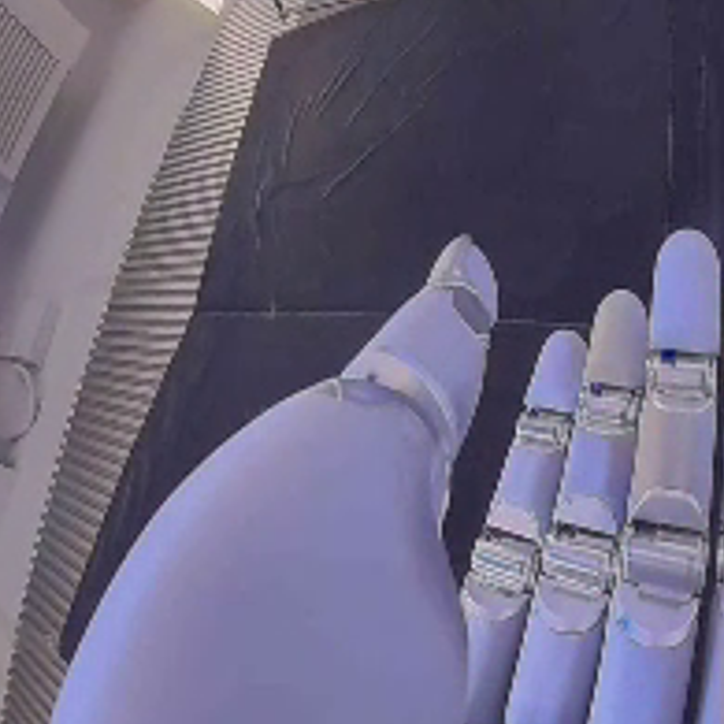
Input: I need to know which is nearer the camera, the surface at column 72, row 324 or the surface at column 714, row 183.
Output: The surface at column 714, row 183.
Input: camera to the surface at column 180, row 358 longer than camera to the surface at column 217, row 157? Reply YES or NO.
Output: NO.
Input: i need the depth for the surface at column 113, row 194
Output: 1.84 m.
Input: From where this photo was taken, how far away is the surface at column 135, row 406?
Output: 1.32 m.
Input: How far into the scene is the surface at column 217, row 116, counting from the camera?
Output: 1.61 m.
